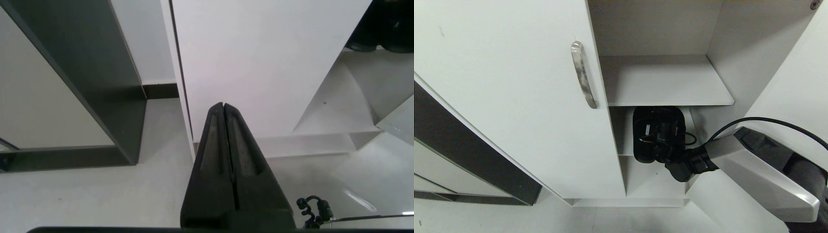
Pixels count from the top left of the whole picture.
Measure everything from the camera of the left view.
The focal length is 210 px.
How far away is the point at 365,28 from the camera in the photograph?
1.155 feet

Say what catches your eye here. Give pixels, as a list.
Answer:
- floor (77, 193)

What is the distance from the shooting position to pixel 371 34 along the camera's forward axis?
34.7cm

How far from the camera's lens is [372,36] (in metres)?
0.345

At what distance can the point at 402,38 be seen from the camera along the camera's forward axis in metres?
0.337

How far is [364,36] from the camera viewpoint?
0.344 m
